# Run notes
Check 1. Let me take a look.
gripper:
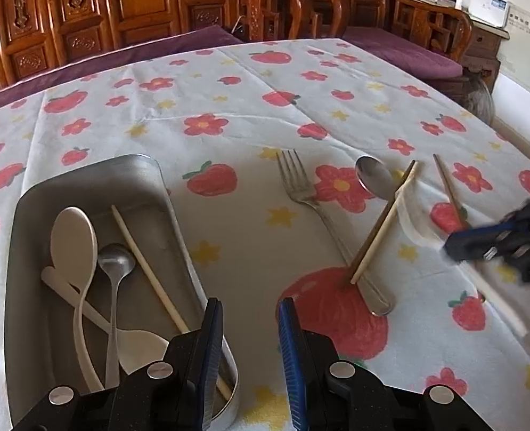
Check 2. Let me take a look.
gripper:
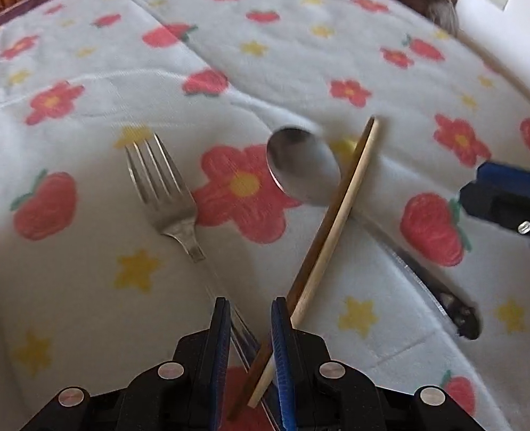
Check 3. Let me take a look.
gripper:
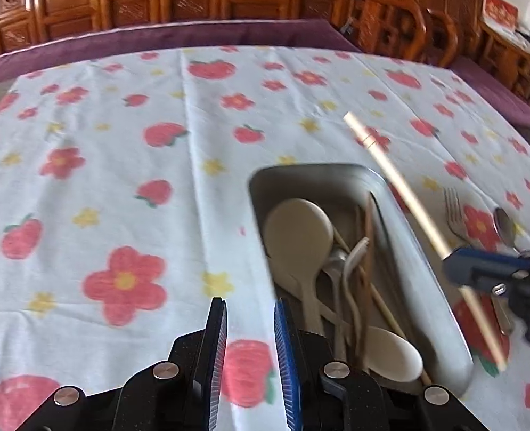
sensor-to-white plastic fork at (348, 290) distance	0.240 metres.
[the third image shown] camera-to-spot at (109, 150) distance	0.338 metres.
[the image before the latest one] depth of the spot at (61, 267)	0.150 metres.
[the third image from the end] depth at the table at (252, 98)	0.438 metres.
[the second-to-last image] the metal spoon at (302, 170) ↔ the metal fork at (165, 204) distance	0.077 metres.
